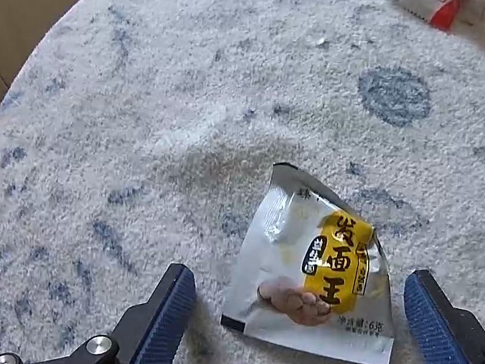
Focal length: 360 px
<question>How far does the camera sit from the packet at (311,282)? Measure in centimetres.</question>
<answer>Its depth is about 11.3 centimetres.</answer>
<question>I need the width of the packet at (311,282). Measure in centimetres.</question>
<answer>Something like 5.2 centimetres.</answer>
